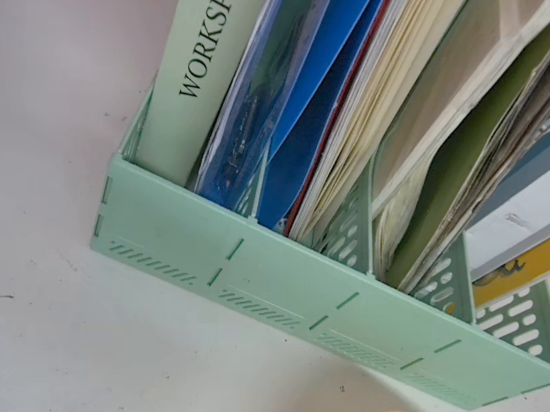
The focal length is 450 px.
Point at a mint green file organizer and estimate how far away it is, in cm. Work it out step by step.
Pixel: (473, 358)
Opposite edges: (308, 341), (367, 202)
Span in pixels = √((367 − 308)² + (341 − 202)²) = 151 px
Actual span ≈ 10.3 cm
Distance = focal length × actual span / span in pixels = 450 × 10.3 / 151 = 30.7 cm
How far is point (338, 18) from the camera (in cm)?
20.7
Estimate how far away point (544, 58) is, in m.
0.20
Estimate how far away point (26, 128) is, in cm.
32.7
